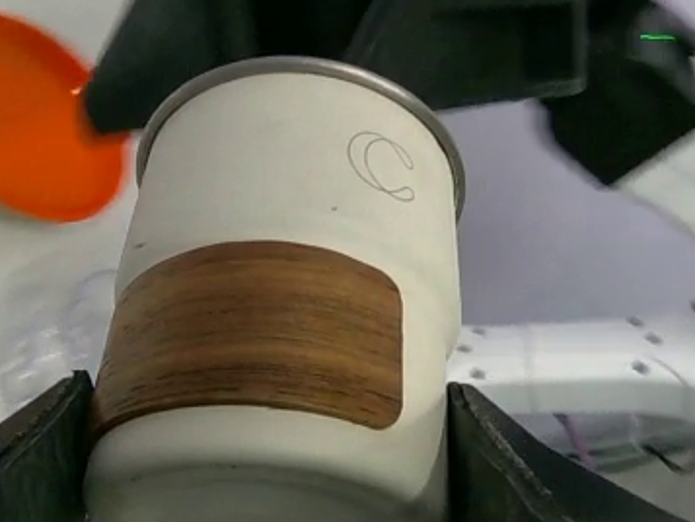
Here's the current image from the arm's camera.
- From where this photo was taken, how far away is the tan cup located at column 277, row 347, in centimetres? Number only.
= 11.4
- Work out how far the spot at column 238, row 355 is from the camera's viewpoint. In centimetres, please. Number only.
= 11.3
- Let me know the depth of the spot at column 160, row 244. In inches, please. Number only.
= 5.2
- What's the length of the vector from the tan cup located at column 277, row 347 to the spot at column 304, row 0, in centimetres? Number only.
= 16.4
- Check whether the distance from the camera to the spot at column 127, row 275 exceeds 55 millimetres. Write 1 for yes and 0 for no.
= 1
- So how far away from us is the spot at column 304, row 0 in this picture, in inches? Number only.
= 9.7
